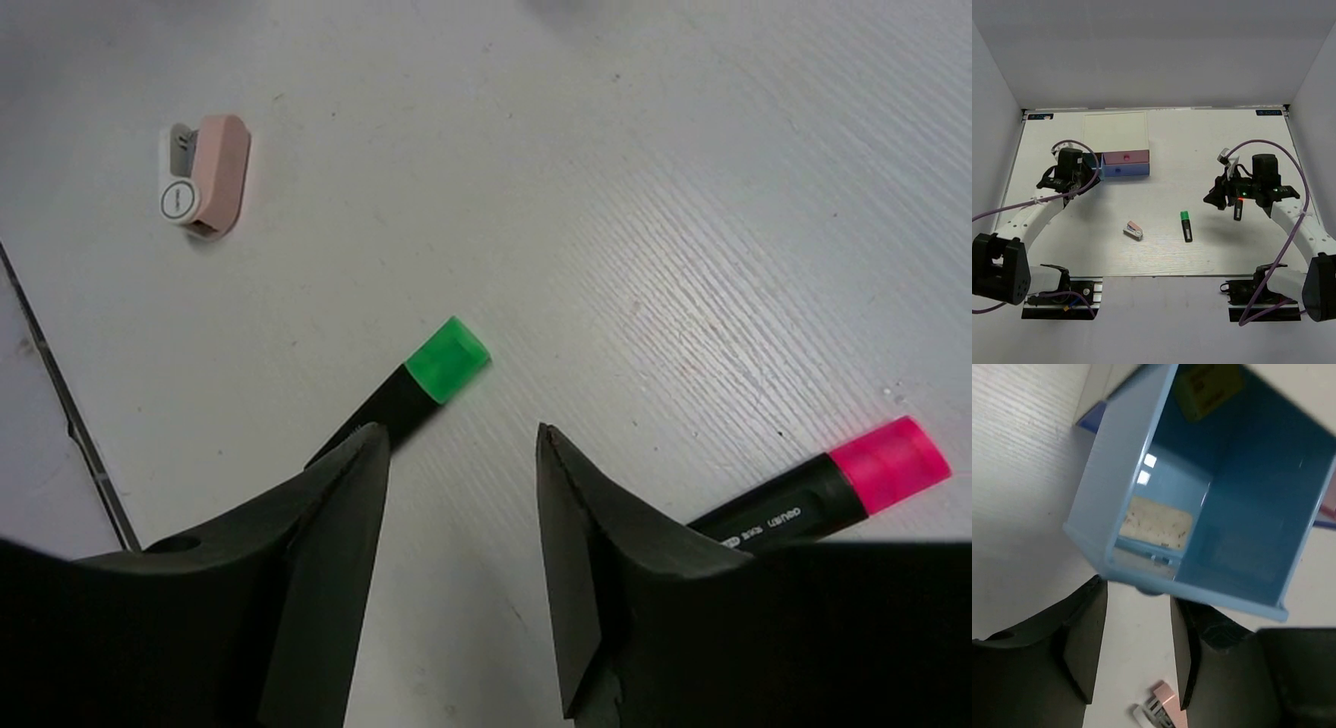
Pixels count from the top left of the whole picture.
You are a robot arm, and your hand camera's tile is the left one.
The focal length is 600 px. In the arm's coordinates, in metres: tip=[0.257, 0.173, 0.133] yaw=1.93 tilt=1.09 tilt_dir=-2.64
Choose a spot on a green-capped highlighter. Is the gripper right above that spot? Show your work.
Green-capped highlighter: at (448, 360)
Where the gripper would land: (543, 460)
Gap right in the picture ≈ -0.040 m
Gap up in the picture ≈ 0.044 m
Picture right, in the arm's axes = (cos(yaw), sin(yaw)) = (cos(1.93), sin(1.93)) = (-0.352, 0.936)
Picture up, in the arm's axes = (-sin(yaw), cos(yaw)) = (-0.936, -0.352)
Move = gap right * picture right + gap up * picture up = -0.040 * (-0.352, 0.936) + 0.044 * (-0.936, -0.352) = (-0.027, -0.053) m
New position = tip + move = (0.257, 0.173) + (-0.027, -0.053) = (0.230, 0.120) m
Length of the move = sqrt((-0.027)^2 + (-0.053)^2) = 0.059 m
Lined up (within 0.02 m)? 0.059 >= 0.02, so no
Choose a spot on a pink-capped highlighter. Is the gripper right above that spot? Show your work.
Pink-capped highlighter: at (851, 478)
Where the gripper would land: (543, 460)
Gap right in the picture ≈ 0.117 m
Gap up in the picture ≈ -0.009 m
Picture right, in the arm's axes = (cos(yaw), sin(yaw)) = (cos(1.93), sin(1.93)) = (-0.352, 0.936)
Picture up, in the arm's axes = (-sin(yaw), cos(yaw)) = (-0.936, -0.352)
Move = gap right * picture right + gap up * picture up = 0.117 * (-0.352, 0.936) + (-0.009) * (-0.936, -0.352) = (-0.033, 0.113) m
New position = tip + move = (0.257, 0.173) + (-0.033, 0.113) = (0.224, 0.286) m
Length of the move = sqrt((-0.033)^2 + 0.113^2) = 0.118 m
Lined up (within 0.02 m)? 0.118 >= 0.02, so no
